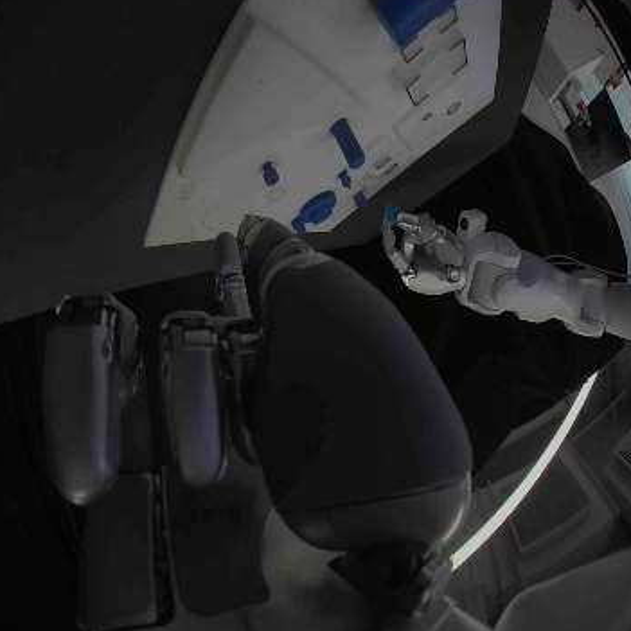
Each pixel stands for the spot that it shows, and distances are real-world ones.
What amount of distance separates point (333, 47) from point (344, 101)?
4.2cm

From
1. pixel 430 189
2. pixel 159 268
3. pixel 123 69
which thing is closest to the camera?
pixel 123 69

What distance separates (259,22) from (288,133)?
0.286 ft

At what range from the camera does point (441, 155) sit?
0.423 metres

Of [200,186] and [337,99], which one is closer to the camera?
[337,99]

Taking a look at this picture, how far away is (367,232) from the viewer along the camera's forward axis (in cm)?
75.2

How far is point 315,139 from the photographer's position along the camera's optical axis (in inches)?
7.81

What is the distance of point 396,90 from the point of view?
0.651 ft

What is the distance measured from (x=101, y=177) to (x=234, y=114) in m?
0.114

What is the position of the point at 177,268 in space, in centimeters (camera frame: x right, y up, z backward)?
(-20.5, 5.4, -31.7)

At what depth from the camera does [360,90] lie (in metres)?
0.181

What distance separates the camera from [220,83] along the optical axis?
0.355ft

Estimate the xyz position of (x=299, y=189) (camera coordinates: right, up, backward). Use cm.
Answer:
(-1.9, 13.0, -29.4)

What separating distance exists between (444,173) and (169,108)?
0.642 meters

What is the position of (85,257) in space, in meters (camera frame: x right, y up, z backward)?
(-0.245, 0.045, -0.179)

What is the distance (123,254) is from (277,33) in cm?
24.5

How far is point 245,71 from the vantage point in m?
0.107

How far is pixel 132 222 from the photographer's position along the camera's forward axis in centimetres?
18.5

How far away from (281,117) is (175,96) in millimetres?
79

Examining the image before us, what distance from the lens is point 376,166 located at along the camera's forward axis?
0.321 metres

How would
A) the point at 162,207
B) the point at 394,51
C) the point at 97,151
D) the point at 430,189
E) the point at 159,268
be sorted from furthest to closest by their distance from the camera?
the point at 430,189 → the point at 159,268 → the point at 162,207 → the point at 394,51 → the point at 97,151

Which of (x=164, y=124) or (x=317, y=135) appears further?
(x=317, y=135)

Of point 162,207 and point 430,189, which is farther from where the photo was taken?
point 430,189
